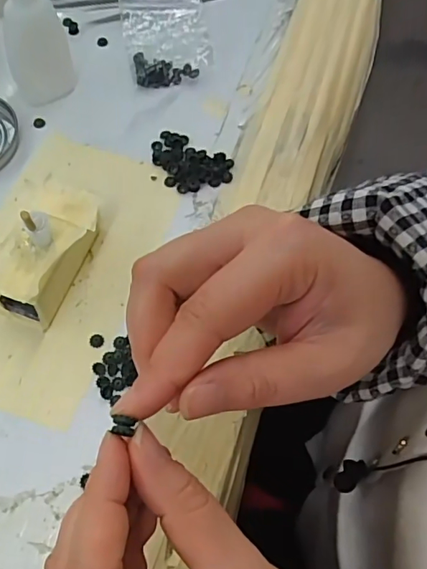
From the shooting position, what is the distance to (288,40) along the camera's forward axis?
413 mm

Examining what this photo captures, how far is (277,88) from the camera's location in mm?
388

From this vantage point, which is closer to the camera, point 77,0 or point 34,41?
point 34,41

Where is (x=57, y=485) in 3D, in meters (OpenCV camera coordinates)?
(-0.081, 0.105, 0.237)

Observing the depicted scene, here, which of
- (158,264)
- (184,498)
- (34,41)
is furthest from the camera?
(34,41)

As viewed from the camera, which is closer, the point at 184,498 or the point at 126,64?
the point at 184,498

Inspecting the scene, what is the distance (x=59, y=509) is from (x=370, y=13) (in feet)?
1.43

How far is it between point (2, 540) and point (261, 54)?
1.268 ft

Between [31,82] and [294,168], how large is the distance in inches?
7.73

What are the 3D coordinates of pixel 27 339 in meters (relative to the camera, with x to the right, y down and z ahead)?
(-0.110, 0.032, 0.276)

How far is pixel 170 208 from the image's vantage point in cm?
33.7

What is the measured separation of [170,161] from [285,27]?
162 mm

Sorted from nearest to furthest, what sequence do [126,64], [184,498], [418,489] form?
1. [184,498]
2. [418,489]
3. [126,64]

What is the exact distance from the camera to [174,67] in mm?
390

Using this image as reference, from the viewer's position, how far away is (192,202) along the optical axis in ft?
1.11

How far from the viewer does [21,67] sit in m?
0.35

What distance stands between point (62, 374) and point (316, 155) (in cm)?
22.8

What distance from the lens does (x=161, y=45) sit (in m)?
0.40

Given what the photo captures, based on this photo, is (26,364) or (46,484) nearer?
(46,484)

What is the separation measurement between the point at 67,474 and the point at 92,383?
5.1cm

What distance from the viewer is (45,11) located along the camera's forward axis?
32.7 cm

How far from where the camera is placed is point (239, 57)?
1.350 ft

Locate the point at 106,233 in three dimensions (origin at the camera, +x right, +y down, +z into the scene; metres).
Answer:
(-0.071, -0.032, 0.318)
